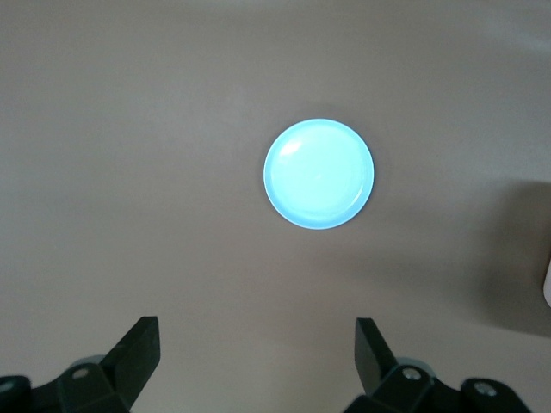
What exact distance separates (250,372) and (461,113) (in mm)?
604

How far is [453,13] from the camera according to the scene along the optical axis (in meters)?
0.524

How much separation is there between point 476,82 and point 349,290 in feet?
1.331

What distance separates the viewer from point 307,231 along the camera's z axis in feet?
1.966

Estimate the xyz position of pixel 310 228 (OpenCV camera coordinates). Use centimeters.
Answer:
(5.6, 3.2, 58.5)

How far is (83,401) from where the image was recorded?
0.089 metres

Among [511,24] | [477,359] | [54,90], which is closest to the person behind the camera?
[511,24]

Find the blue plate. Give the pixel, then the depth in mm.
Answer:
(318,175), 578 mm

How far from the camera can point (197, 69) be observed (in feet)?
1.927

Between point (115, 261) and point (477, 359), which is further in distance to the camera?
point (115, 261)

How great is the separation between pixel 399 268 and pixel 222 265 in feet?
1.051

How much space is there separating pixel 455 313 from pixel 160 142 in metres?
0.613

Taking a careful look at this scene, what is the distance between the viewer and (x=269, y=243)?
61.1 cm

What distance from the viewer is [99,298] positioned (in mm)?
671

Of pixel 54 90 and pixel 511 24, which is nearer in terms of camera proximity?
pixel 511 24

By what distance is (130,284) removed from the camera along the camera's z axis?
0.658 metres

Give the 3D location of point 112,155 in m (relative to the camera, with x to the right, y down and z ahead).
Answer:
(-0.314, -0.104, 0.628)

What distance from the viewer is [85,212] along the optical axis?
650 mm
